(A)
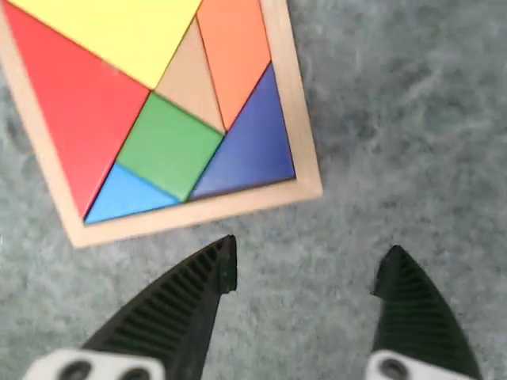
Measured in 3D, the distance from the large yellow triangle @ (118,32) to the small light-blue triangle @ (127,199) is 3.0 inches.
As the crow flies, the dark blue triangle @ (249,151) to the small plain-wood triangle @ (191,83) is 1.6 inches.
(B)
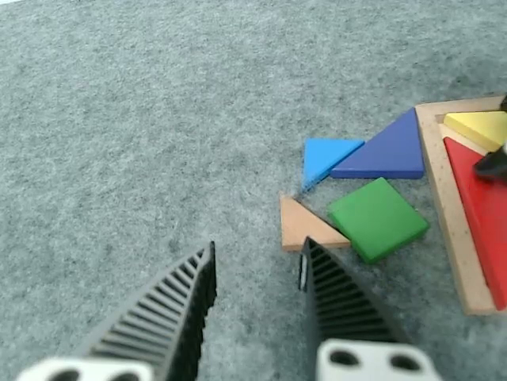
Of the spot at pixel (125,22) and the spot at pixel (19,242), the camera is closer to the spot at pixel (19,242).
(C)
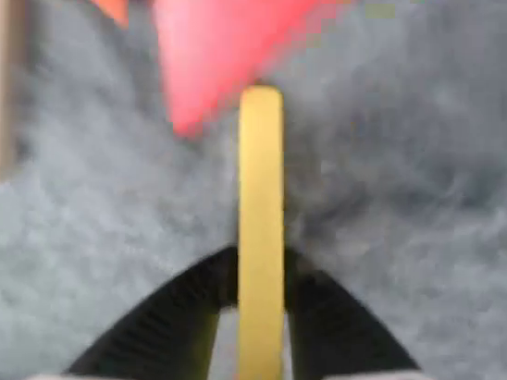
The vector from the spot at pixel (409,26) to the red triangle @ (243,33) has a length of 1.3 inches.
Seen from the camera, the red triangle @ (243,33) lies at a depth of 3.2 inches.
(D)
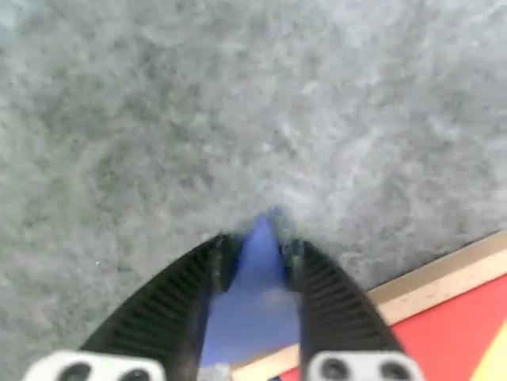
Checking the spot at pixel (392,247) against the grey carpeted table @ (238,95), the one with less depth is the grey carpeted table @ (238,95).
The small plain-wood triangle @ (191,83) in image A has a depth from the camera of 6.4 inches.
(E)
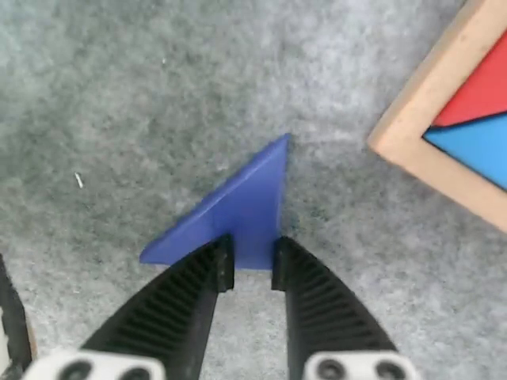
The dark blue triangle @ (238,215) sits 5.2 inches from the camera.
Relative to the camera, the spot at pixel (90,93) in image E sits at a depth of 4.6 inches.
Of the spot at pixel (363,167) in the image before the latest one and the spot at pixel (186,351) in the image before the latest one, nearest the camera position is the spot at pixel (186,351) in the image before the latest one.
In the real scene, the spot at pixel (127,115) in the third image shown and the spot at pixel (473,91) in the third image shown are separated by 3.1 inches, point to point.
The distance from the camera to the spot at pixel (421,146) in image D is 5.2 inches.
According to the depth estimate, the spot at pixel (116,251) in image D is 5.2 inches from the camera.
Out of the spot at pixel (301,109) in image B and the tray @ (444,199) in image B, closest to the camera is the tray @ (444,199) in image B.
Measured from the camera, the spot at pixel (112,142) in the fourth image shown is 4.7 inches away.
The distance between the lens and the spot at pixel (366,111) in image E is 4.7 inches.
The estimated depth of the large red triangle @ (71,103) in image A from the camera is 6.7 inches.
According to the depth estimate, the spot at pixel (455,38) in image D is 4.9 inches from the camera.
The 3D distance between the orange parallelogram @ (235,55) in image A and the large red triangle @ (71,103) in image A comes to 3.2 inches.
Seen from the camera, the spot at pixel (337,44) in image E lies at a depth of 4.5 inches.
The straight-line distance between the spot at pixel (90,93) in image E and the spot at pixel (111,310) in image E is 3.6 inches.
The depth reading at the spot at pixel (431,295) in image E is 5.8 inches.
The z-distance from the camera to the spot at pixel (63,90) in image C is 4.0 inches.
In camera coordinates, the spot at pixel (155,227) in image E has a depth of 5.4 inches.
